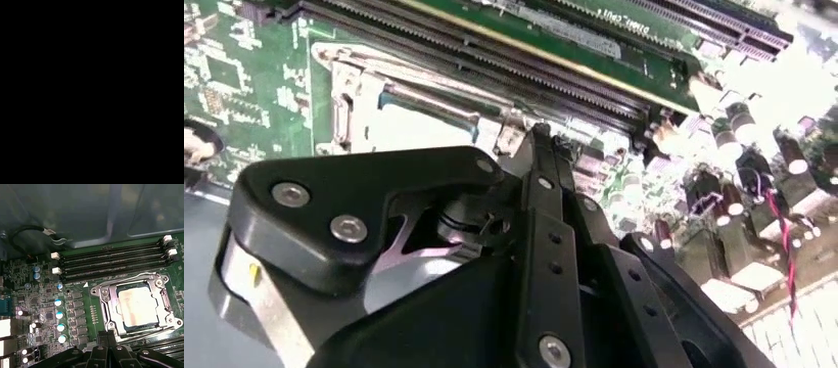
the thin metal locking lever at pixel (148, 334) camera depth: 17.3 cm.
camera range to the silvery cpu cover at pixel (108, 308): 18.0 cm.
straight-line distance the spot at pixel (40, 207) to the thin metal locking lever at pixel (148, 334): 17.5 cm.
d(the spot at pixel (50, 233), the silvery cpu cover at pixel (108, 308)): 10.9 cm.
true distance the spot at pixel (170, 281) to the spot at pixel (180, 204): 9.1 cm.
